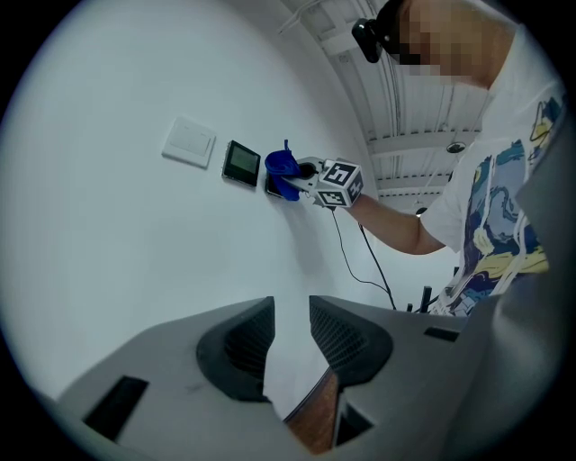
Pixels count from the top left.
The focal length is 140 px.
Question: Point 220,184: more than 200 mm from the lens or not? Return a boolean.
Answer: True

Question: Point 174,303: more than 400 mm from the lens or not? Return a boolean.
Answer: False

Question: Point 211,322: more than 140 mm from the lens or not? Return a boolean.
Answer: False

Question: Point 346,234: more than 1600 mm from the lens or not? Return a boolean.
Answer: False

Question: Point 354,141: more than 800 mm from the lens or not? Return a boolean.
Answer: True

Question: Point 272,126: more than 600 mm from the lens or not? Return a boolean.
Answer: False

